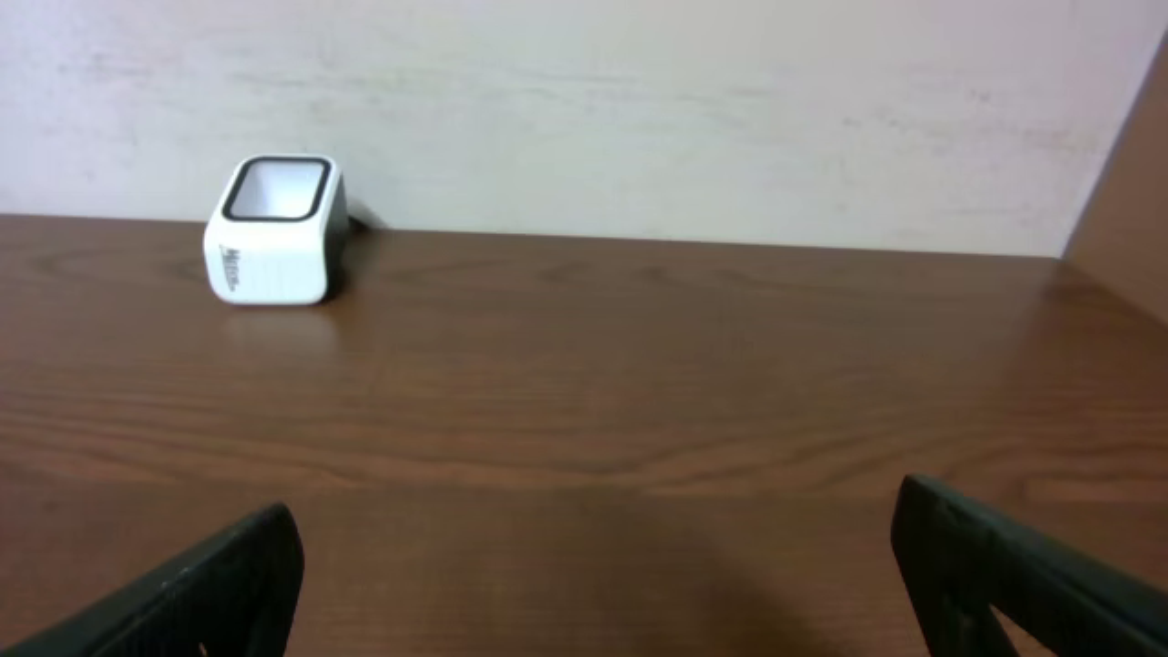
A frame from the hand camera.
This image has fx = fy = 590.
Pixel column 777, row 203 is 4.6 cm above the table.
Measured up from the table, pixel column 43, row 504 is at 0.0 cm.
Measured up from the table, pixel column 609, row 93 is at 14.2 cm.
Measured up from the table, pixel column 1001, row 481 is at 0.0 cm.
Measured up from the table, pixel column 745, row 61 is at 17.6 cm.
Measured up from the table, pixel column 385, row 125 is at 10.3 cm.
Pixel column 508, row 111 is 12.1 cm above the table.
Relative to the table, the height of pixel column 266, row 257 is 4.2 cm.
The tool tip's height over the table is 16.5 cm.
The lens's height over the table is 24.5 cm.
